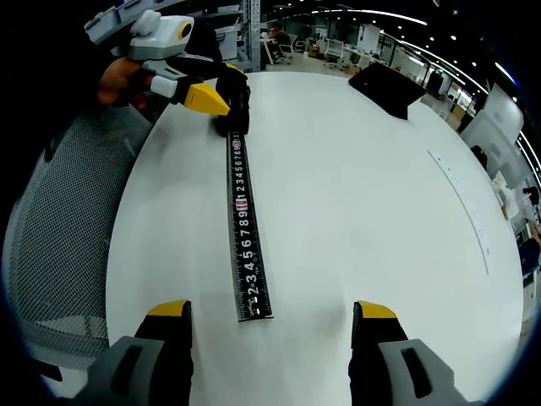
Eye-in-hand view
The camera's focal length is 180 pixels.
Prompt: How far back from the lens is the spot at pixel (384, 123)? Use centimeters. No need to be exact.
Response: 28 cm

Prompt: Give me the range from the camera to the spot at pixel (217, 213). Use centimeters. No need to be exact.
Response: 18 cm

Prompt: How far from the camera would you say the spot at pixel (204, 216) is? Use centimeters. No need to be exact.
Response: 18 cm

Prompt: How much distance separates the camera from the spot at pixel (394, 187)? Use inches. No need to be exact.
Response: 8 in

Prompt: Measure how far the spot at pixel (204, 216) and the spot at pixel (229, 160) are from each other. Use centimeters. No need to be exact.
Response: 7 cm

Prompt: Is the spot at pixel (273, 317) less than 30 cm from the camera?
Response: yes

